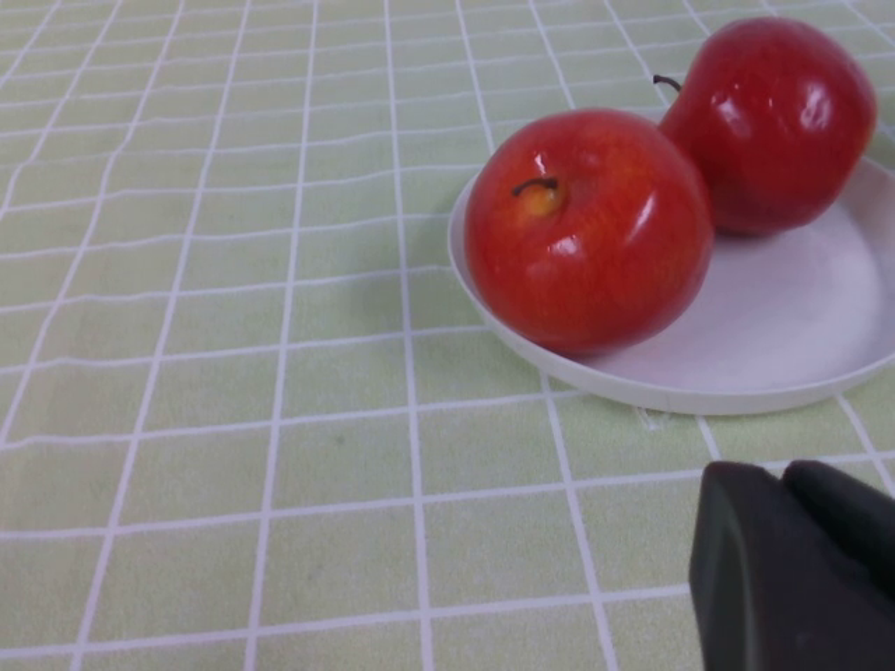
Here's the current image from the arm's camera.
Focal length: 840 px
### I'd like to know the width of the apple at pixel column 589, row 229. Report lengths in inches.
3.2 inches.

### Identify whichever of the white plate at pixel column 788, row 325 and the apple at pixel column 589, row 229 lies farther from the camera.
The white plate.

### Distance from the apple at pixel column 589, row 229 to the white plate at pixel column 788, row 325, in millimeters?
103 millimeters.

